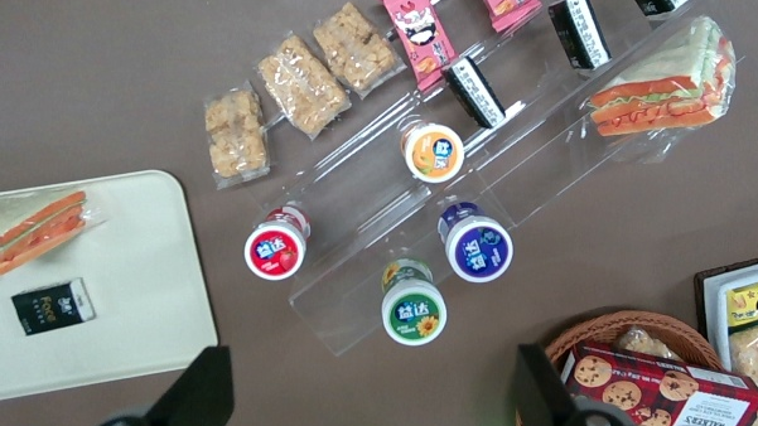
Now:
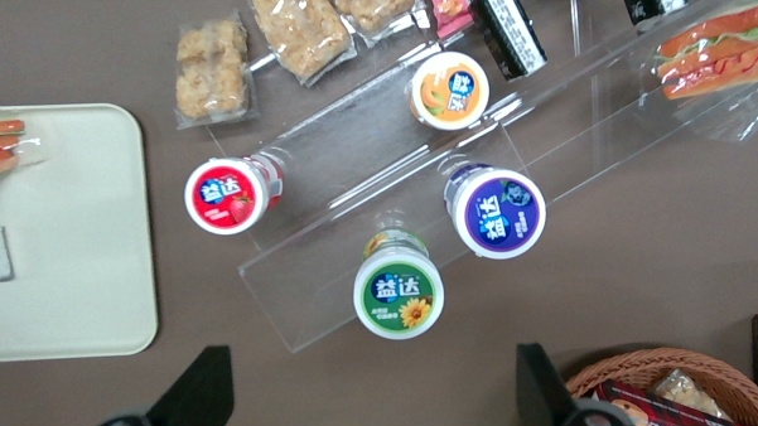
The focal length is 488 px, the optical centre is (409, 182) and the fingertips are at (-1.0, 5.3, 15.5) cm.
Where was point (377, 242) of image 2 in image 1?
[393, 272]
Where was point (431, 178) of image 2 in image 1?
[427, 215]
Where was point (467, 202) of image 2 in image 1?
[456, 246]
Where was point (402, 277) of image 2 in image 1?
[415, 303]
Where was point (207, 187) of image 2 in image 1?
[260, 247]
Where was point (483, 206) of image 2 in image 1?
[467, 248]
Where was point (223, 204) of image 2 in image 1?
[274, 258]
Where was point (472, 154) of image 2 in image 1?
[456, 194]
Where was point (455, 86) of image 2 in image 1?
[438, 150]
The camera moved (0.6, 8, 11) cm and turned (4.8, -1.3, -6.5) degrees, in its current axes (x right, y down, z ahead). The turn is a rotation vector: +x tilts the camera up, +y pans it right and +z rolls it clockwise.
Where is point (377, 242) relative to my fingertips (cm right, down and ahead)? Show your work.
Match in image 1: (393, 272)
Lens distortion: small
Corrected for the turn = (393, 272) rotated by (-4.8, 1.3, 6.5) degrees = (391, 313)
Shift in y = 313 − 242 = 71 px
Pixels from centre = 313 − 182 = 131 px
Depth = (focal length × move down − pixels from centre × move ahead) ÷ shift = (488 × 8 − 131 × 11) ÷ 71 = (3904 − 1441) ÷ 71 = 2463 ÷ 71 = 34.7 cm
Right of the camera = (x − centre x) × depth ÷ focal length = (377 − 409) × 34.7 ÷ 488 = -2.3 cm
Down from the camera = (y − centre y) × depth ÷ focal length = (242 − 182) × 34.7 ÷ 488 = 4.3 cm
Offset = (right, down, depth) − fingertips = (-2.3, 4.3, 34.7) − (-1.0, 5.3, 15.5) = (-1.3, -1.0, 19.2) cm
Between the fingers? no
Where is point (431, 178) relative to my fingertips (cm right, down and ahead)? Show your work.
Match in image 1: (427, 215)
Lens distortion: small
Corrected for the turn = (427, 215) rotated by (-4.8, 1.3, 6.5) degrees = (432, 259)
Shift in y = 259 − 178 = 81 px
Pixels from centre = 259 − 182 = 77 px
Depth = (focal length × move down − pixels from centre × move ahead) ÷ shift = (488 × 8 − 77 × 11) ÷ 81 = (3904 − 847) ÷ 81 = 3057 ÷ 81 = 37.7 cm
Right of the camera = (x − centre x) × depth ÷ focal length = (431 − 409) × 37.7 ÷ 488 = 1.7 cm
Down from the camera = (y − centre y) × depth ÷ focal length = (178 − 182) × 37.7 ÷ 488 = -0.3 cm
Offset = (right, down, depth) − fingertips = (1.7, -0.3, 37.7) − (-1.0, 5.3, 15.5) = (2.7, -5.6, 22.2) cm
Between the fingers? no
